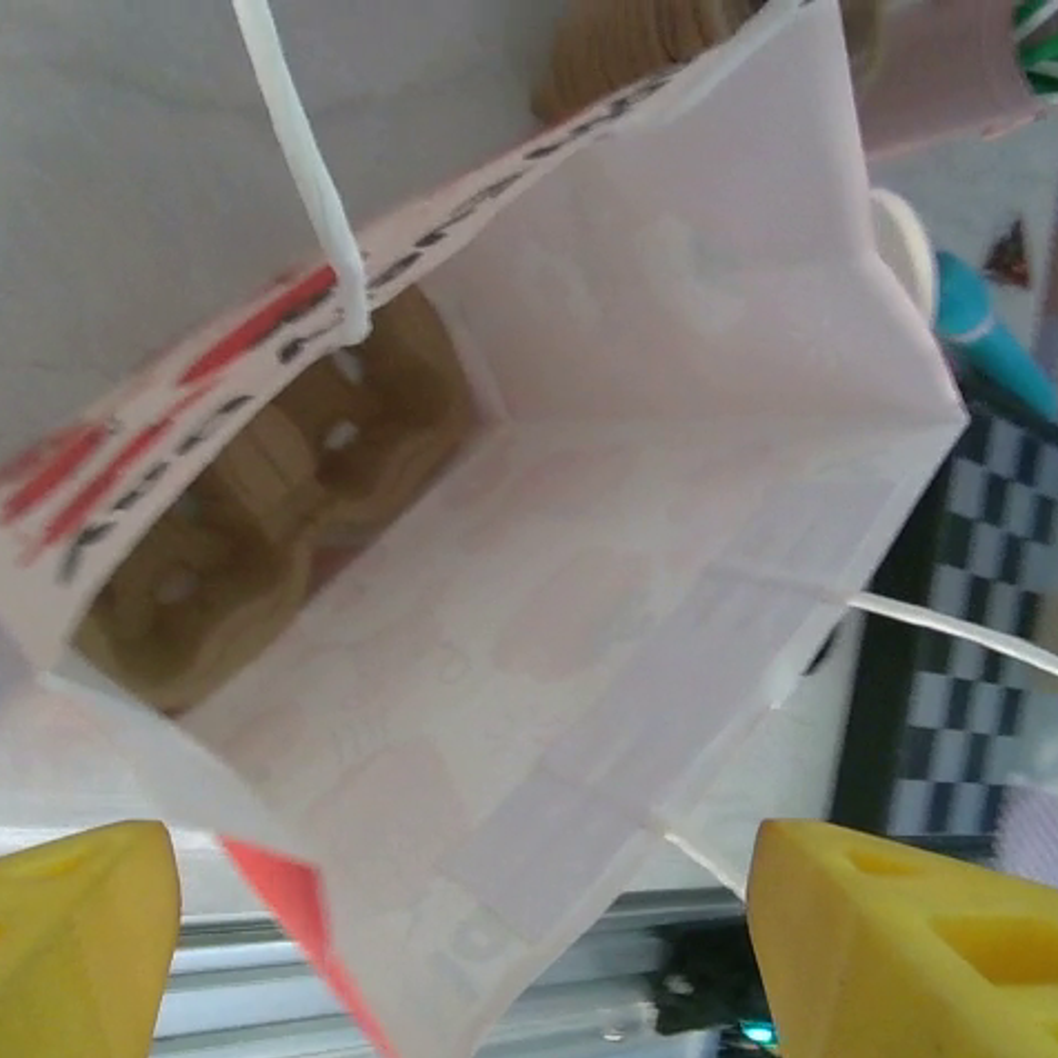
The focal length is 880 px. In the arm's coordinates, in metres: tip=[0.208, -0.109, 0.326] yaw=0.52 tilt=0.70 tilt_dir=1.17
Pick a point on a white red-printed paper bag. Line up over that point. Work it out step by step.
White red-printed paper bag: at (452, 761)
Spot straight below the gripper: (29, 590)
Error right in the picture: about 0.079 m
Error up in the picture: about -0.034 m
Picture right, in the arm's axes = (cos(yaw), sin(yaw)) = (cos(0.52), sin(0.52)) = (0.868, 0.497)
Picture up, in the arm's axes = (-sin(yaw), cos(yaw)) = (-0.497, 0.868)
Move = error right * picture right + error up * picture up = 0.079 * (0.868, 0.497) + (-0.034) * (-0.497, 0.868) = (0.085, 0.010) m
Target = tip + move = (0.208, -0.109) + (0.085, 0.010) = (0.293, -0.099) m
Length of the move = sqrt(0.085^2 + 0.010^2) = 0.086 m
Lined up already (within 0.02 m)? 0.086 >= 0.02, so no
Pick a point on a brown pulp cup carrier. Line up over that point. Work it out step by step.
Brown pulp cup carrier: at (343, 450)
Spot straight below the gripper: (29, 590)
Error right in the picture: about 0.129 m
Error up in the picture: about 0.058 m
Picture right, in the arm's axes = (cos(yaw), sin(yaw)) = (cos(0.52), sin(0.52)) = (0.868, 0.497)
Picture up, in the arm's axes = (-sin(yaw), cos(yaw)) = (-0.497, 0.868)
Move = error right * picture right + error up * picture up = 0.129 * (0.868, 0.497) + 0.058 * (-0.497, 0.868) = (0.083, 0.114) m
Target = tip + move = (0.208, -0.109) + (0.083, 0.114) = (0.291, 0.005) m
Length of the move = sqrt(0.083^2 + 0.114^2) = 0.141 m
Lined up already (within 0.02 m)? 0.141 >= 0.02, so no
